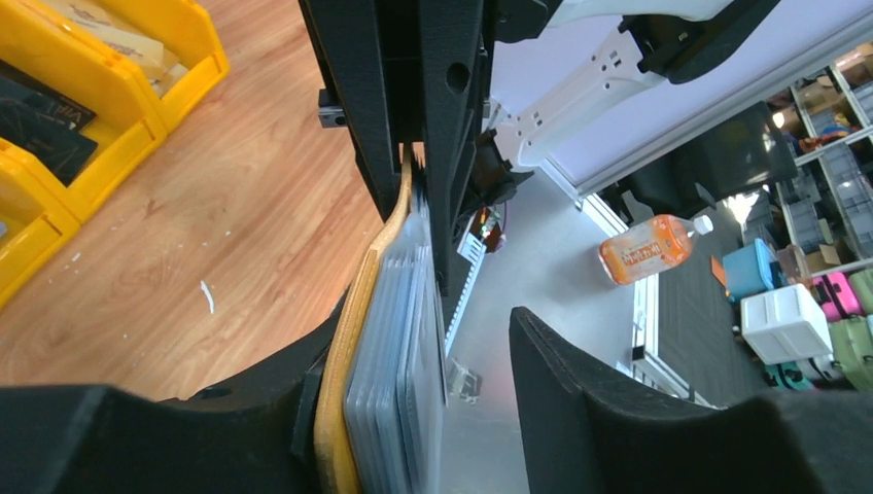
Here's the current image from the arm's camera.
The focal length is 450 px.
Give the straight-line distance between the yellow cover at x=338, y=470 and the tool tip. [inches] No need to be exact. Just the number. 3
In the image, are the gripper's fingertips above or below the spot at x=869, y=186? below
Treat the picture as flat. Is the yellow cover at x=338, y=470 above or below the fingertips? below
